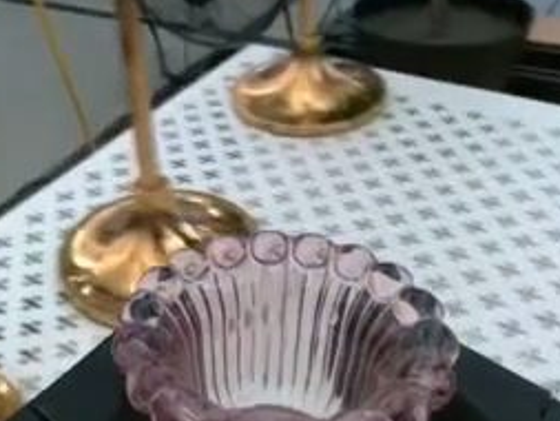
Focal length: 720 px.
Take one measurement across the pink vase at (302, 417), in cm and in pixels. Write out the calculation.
Real span ~ 3.0 cm
Opposite edges: (151, 417), (426, 417)
Apparent span = 426 - 151 = 275 px
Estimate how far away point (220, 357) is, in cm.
10.0
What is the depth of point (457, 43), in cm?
44.0
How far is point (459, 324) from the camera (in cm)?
20.2
